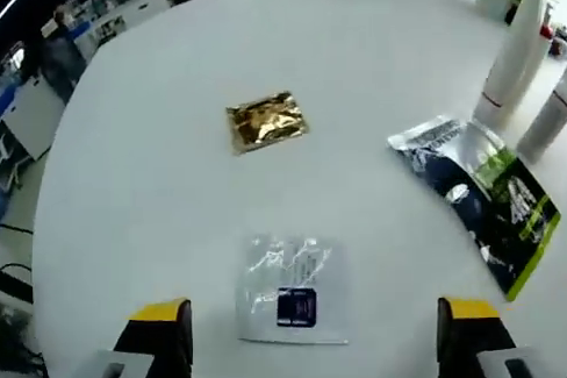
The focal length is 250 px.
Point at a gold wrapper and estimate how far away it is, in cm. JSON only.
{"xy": [268, 120], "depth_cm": 20.4}
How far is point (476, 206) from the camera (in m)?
0.151
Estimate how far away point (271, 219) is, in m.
0.157
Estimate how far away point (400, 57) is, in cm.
26.4
